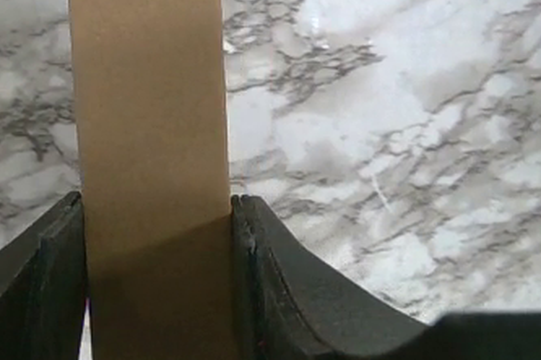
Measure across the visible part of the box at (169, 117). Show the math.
Physical size ≈ 3.0 cm
Endpoints: (77, 122), (225, 115)
Apparent size = √((225 − 77)² + (122 − 115)²) = 148 px
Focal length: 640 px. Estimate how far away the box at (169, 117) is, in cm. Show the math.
Depth = focal length × physical size / apparent size = 640 × 3.0 / 148 = 13.0 cm
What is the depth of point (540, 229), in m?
0.390
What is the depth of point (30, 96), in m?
0.305
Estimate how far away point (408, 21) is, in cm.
36.4
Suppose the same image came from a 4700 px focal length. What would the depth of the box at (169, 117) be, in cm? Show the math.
Depth = focal length × physical size / apparent size = 4700 × 3.0 / 148 = 95.3 cm
